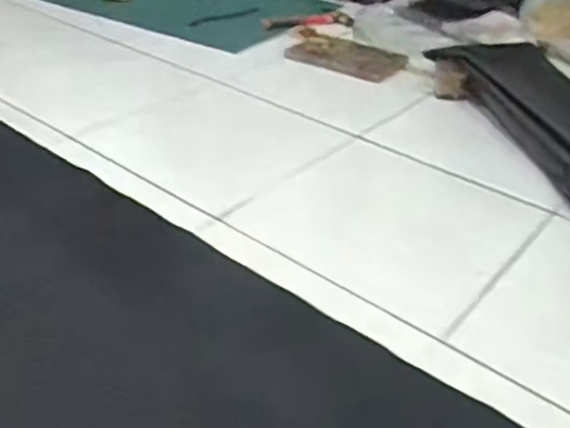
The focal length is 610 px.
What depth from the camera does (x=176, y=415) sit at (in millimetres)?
784

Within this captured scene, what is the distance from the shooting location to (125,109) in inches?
50.05

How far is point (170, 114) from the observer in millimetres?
1283

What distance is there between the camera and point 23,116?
1.229 m

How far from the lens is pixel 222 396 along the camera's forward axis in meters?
0.796

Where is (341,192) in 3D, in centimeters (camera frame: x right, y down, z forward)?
(12.0, -4.6, 128.4)

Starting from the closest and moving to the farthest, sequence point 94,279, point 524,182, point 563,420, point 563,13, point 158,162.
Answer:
point 563,420, point 94,279, point 524,182, point 158,162, point 563,13

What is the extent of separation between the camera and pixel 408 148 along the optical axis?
1388 mm

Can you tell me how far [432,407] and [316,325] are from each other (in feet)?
0.581

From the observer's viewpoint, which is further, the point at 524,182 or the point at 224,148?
the point at 224,148

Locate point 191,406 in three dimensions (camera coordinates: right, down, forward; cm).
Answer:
(-12.1, 25.0, 79.0)

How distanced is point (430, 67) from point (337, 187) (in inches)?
17.28

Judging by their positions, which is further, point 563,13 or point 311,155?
point 563,13

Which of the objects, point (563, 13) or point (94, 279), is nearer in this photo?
point (94, 279)

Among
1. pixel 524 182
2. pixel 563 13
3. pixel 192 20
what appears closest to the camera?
pixel 524 182

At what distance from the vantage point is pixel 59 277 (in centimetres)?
78.8

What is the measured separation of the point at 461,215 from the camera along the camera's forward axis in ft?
3.832

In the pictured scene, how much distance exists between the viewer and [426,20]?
6.181 feet

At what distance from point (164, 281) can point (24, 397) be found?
22.0cm

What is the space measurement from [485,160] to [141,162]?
0.710 metres

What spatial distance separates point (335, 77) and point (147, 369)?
980mm

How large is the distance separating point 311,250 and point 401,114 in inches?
16.42

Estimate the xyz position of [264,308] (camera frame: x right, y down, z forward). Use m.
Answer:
(-0.028, 0.127, 0.825)
